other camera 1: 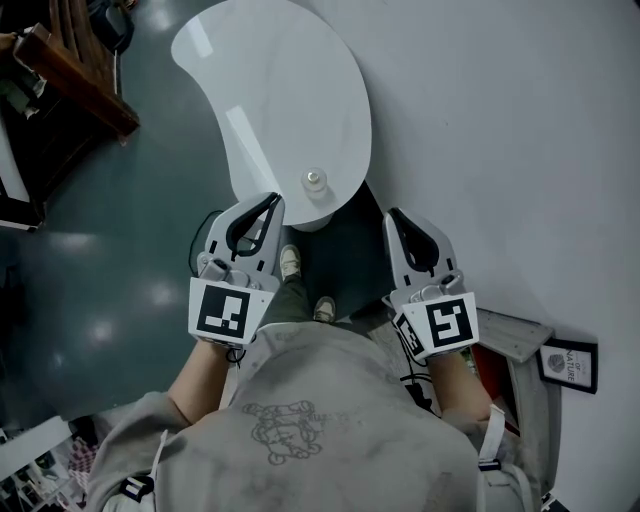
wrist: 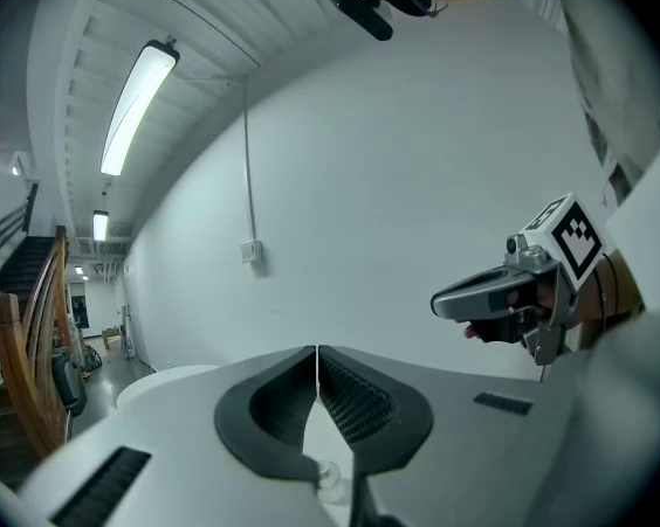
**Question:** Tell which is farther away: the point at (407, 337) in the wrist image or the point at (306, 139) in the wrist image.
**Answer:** The point at (306, 139) in the wrist image.

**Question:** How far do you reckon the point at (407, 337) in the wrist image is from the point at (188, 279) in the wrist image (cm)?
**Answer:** About 131.2 centimeters.

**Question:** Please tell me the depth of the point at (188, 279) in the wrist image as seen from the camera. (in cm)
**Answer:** About 100.3 centimeters.

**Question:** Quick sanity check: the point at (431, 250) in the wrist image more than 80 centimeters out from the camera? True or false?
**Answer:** False.

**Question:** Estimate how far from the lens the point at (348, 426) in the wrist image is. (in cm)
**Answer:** About 7.1 centimeters.

